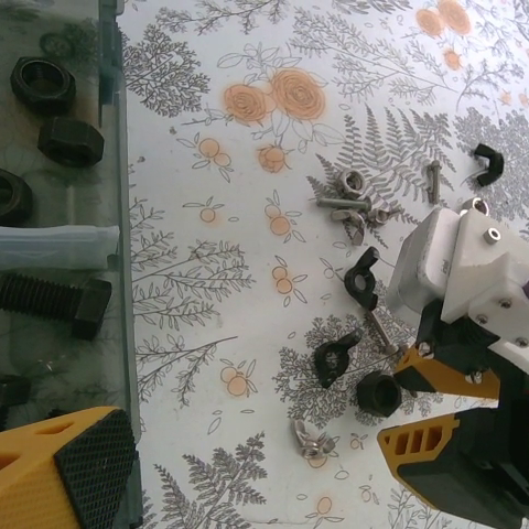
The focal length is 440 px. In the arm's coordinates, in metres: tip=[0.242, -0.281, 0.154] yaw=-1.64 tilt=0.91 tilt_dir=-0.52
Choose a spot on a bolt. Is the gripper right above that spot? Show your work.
Bolt: at (52, 303)
Going straight down, the gripper lands at: (198, 426)
Offset right in the picture ≈ -0.069 m
Offset up in the picture ≈ 0.048 m
Picture right, in the arm's axes = (cos(yaw), sin(yaw)) = (cos(-1.64), sin(-1.64)) = (-0.069, -0.998)
Picture up, in the arm's axes = (-sin(yaw), cos(yaw)) = (0.998, -0.069)
Move = offset right × picture right + offset up × picture up = -0.069 × (-0.069, -0.998) + 0.048 × (0.998, -0.069) = (0.053, 0.066) m
New position = tip + move = (0.242, -0.281) + (0.053, 0.066) = (0.295, -0.215) m
Distance to move = √(0.053² + 0.066²) = 0.085 m
Lined up (within 0.02 m)? 0.085 ≥ 0.02, so no
